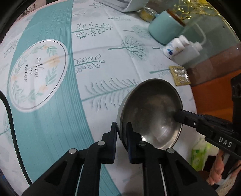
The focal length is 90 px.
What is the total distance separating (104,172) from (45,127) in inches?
5.98

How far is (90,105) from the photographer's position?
0.562ft

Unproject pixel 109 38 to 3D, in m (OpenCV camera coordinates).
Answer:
(-0.028, -0.179, 0.212)

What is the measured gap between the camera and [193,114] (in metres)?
0.11

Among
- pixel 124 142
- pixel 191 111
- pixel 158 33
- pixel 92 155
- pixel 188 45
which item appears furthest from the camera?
pixel 191 111

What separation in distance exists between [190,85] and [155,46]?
0.21 metres

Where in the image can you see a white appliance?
(124,4)

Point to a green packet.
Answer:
(198, 155)

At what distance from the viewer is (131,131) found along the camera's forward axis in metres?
0.09

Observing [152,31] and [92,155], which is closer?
[92,155]

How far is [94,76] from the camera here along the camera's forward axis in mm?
182

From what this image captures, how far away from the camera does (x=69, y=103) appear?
15.9 cm

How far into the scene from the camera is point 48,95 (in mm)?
146

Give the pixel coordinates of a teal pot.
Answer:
[164,27]

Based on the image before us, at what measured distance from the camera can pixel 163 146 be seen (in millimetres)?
121

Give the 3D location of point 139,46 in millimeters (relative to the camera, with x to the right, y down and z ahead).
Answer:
(60, -169, 238)

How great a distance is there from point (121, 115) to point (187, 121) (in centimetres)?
10.3

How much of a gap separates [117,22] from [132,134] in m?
0.34

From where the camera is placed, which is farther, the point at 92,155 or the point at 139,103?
the point at 139,103

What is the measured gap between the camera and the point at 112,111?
0.600 feet

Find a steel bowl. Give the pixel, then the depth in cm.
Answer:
[150, 113], 12.8 cm
